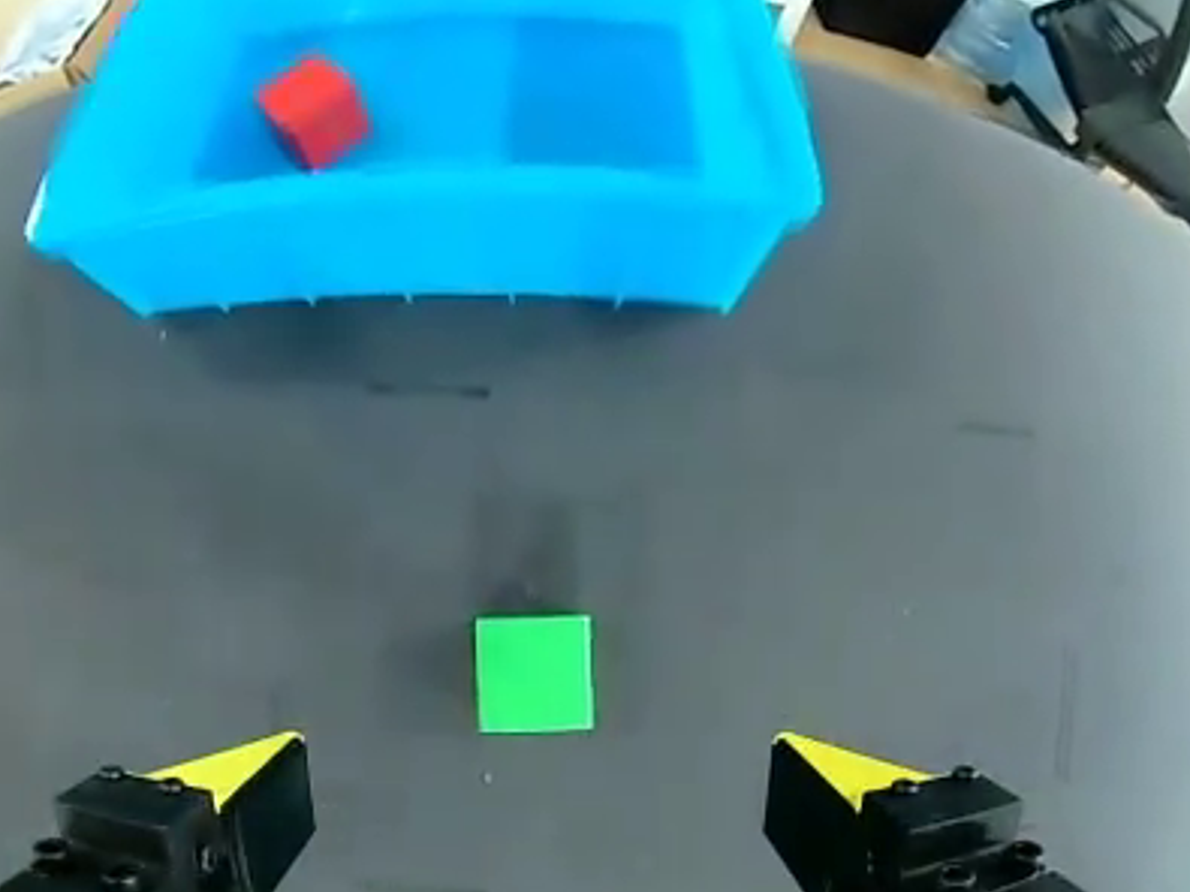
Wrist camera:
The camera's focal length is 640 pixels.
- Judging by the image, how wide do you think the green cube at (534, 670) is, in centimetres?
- roughly 2.9 centimetres
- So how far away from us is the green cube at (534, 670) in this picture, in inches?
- roughly 6.1 inches
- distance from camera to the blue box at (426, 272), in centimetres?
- roughly 17.8 centimetres
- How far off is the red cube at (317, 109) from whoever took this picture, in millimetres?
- roughly 172 millimetres
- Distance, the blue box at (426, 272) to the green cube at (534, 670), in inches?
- roughly 4.7 inches
